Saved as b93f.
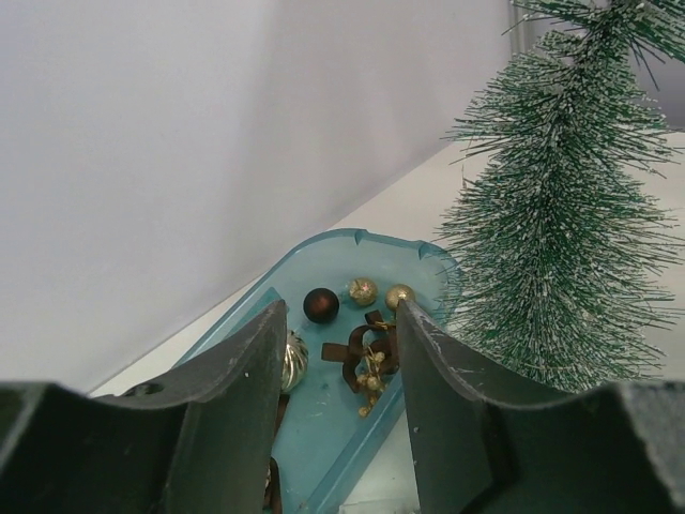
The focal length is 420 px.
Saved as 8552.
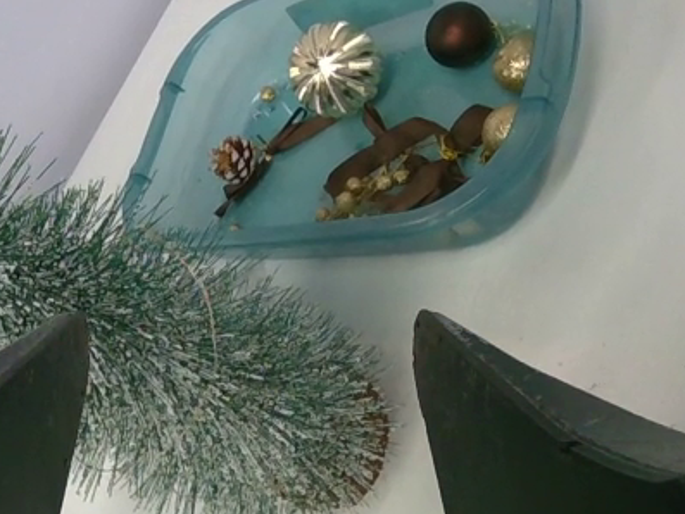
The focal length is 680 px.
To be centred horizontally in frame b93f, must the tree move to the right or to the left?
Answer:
Left
